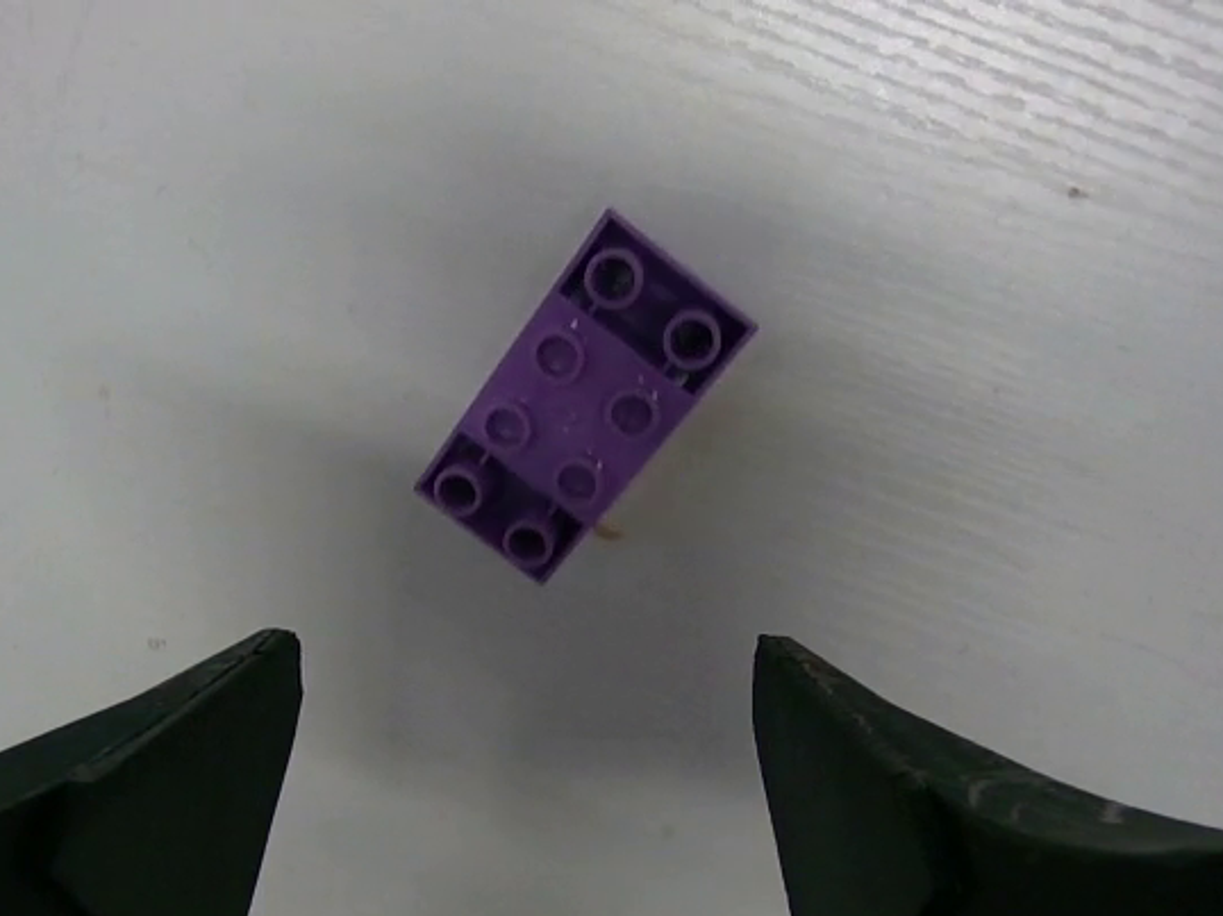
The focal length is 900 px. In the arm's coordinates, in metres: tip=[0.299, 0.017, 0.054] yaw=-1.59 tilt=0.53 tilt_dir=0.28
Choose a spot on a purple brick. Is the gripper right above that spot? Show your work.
Purple brick: pixel (628, 339)
Where the gripper would land: (551, 589)
Gap right in the picture ≈ 0.014 m
Gap up in the picture ≈ 0.048 m
Picture right, in the arm's axes = (cos(yaw), sin(yaw)) = (cos(-1.59), sin(-1.59)) = (-0.019, -1.000)
Picture up, in the arm's axes = (-sin(yaw), cos(yaw)) = (1.000, -0.019)
Move = gap right × picture right + gap up × picture up = 0.014 × (-0.019, -1.000) + 0.048 × (1.000, -0.019) = (0.048, -0.015) m
Target = tip + move = (0.299, 0.017) + (0.048, -0.015) = (0.347, 0.002) m
Length of the move = √(0.048² + (-0.015)²) = 0.050 m
Lined up (within 0.02 m)? 0.050 ≥ 0.02, so no
